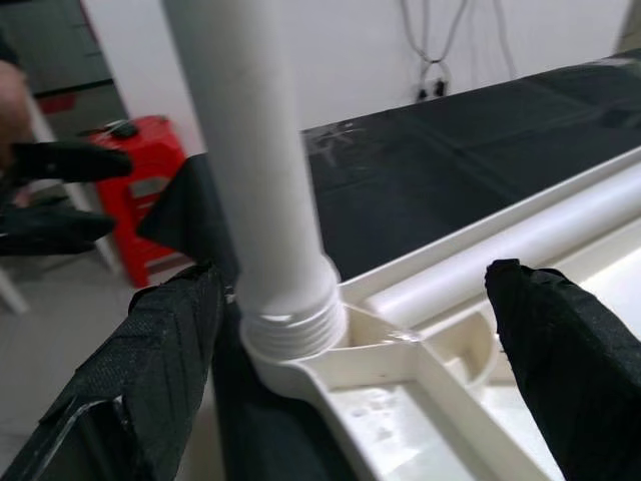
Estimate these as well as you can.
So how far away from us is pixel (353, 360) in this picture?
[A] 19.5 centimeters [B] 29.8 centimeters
[A]
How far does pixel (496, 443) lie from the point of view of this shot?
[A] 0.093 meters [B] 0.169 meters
[B]
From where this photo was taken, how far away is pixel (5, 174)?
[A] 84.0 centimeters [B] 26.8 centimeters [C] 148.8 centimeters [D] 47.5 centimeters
[B]
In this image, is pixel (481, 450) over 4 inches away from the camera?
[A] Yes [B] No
[A]
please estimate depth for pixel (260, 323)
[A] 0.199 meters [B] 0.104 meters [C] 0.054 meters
[A]
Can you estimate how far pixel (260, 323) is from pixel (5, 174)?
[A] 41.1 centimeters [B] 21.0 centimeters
[B]
